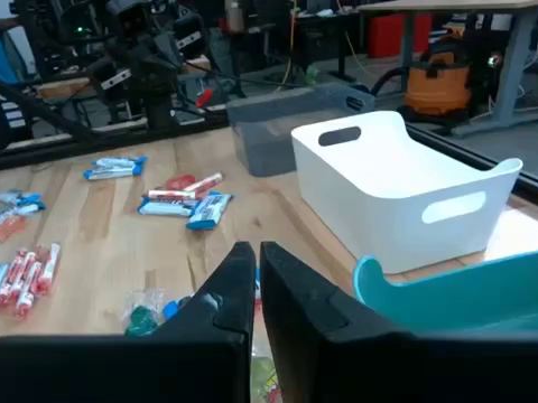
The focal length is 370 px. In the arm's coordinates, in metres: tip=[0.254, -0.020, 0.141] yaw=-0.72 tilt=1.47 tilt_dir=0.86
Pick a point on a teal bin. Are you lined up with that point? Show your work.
Teal bin: pixel (523, 291)
Going straight down, the gripper lands: below the picture
Offset right in the picture: about 0.176 m
Offset up in the picture: about 0.104 m
Picture right, in the arm's axes = (cos(yaw), sin(yaw)) = (cos(-0.72), sin(-0.72)) = (0.752, -0.659)
Picture up, in the arm's axes = (-sin(yaw), cos(yaw)) = (0.659, 0.752)
Move = offset right * picture right + offset up * picture up = 0.176 * (0.752, -0.659) + 0.104 * (0.659, 0.752) = (0.201, -0.038) m
New position = tip + move = (0.254, -0.020) + (0.201, -0.038) = (0.455, -0.058) m
Distance to move = sqrt(0.201^2 + (-0.038)^2) = 0.205 m
Lined up (within 0.02 m)? 0.205 >= 0.02, so no
